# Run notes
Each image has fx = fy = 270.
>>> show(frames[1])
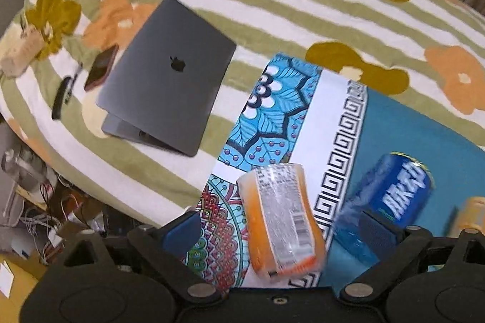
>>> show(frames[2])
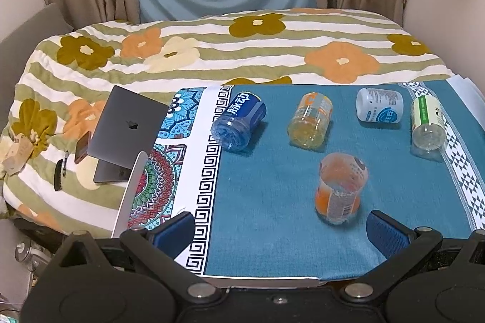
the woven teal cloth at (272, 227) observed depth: 0.35 m.
